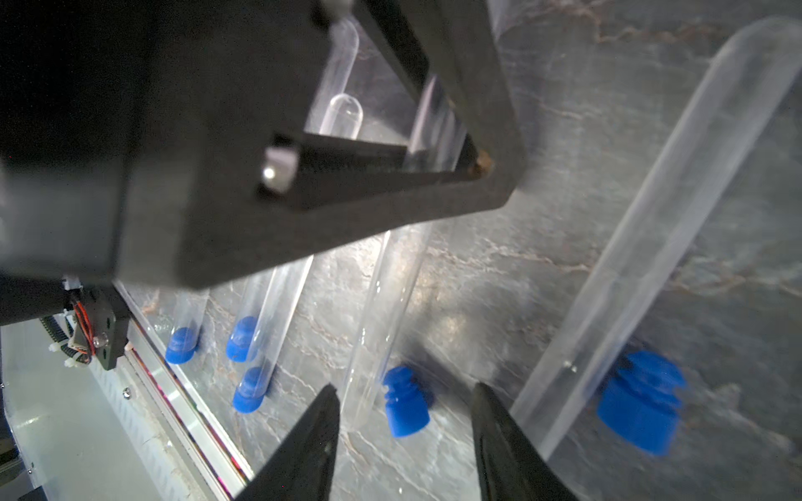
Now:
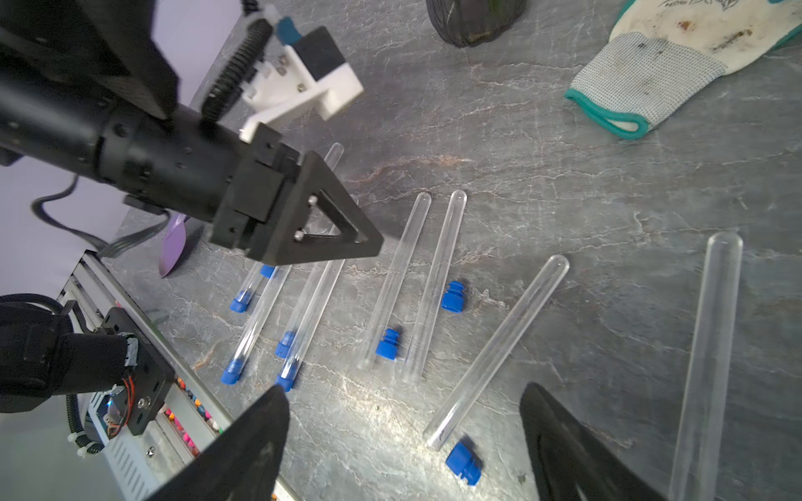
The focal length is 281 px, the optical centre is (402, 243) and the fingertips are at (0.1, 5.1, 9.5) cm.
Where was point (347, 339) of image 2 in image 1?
[345, 359]
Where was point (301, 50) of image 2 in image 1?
out of view
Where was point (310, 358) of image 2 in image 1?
[287, 365]
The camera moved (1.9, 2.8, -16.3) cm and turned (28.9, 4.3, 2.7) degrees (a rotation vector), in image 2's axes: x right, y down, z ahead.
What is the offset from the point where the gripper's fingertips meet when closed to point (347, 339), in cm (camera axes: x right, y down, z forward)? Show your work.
Same point in image 1: (345, 359)
Lens distortion: small
With the camera's turn undone = (345, 359) rotated by (-28.9, -4.3, -2.7) degrees = (301, 607)
Disparity in y = 607 - 339 = 268 px
Pixels from centre = 607 - 243 = 364 px
Depth = (focal length * move down - pixels from centre * move ahead) / disparity = (281 * 2.8 - 364 * (-16.3)) / 268 = (786.8 - (-5933.2)) / 268 = 6720 / 268 = 25.1 cm
Right of the camera ~ -4.9 cm
Down from the camera ~ 8.0 cm
From the fingertips = (right, down, depth) - fingertips = (-4.9, 8.0, 25.1) - (0.1, 5.1, 9.5) = (-5.0, 2.9, 15.6) cm
Would the fingertips close on that exact spot? no
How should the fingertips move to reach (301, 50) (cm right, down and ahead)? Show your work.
Same point in image 1: out of view, so can't triangulate
Estimated depth ~ 16.7 cm
Right of the camera ~ -6.0 cm
Down from the camera ~ -10.7 cm
From the fingertips = (right, down, depth) - fingertips = (-6.0, -10.7, 16.7) - (0.1, 5.1, 9.5) = (-6.1, -15.8, 7.2) cm
Would the fingertips close on that exact spot? no
